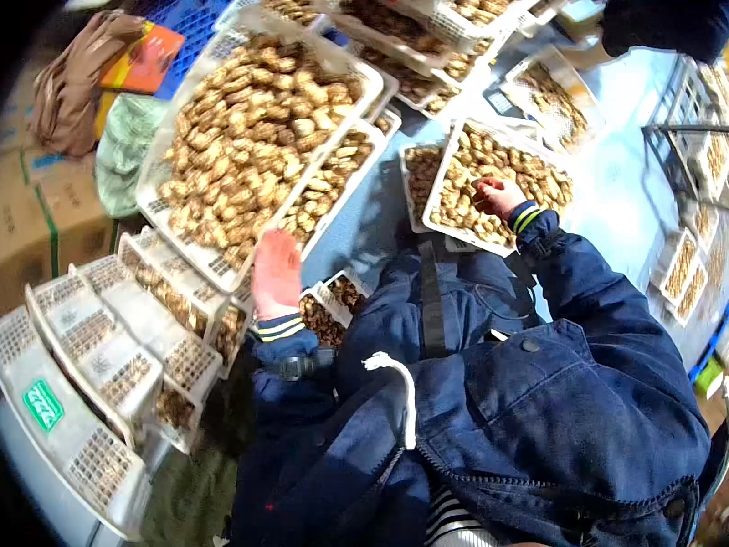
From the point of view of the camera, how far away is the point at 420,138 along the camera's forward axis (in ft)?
3.334

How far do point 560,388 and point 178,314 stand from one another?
707 millimetres

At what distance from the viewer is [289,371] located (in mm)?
376

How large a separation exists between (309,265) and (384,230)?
0.378 metres

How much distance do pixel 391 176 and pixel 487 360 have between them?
3.617ft

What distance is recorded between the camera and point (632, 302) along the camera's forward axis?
24.9 cm

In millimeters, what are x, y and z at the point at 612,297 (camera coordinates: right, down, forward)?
(338, 34, 272)

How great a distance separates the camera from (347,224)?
1.235 meters

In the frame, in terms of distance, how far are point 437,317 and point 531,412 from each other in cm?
27.3

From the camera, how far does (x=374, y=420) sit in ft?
0.607

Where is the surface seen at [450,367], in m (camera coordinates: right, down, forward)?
(0.071, 0.079, 0.217)

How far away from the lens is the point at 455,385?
0.200 meters

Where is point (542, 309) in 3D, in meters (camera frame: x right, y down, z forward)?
(0.292, 0.061, 0.394)

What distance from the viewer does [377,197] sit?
1210 mm

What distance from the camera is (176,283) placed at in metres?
0.550

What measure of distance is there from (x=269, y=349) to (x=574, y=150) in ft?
4.270

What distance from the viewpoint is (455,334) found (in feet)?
1.276
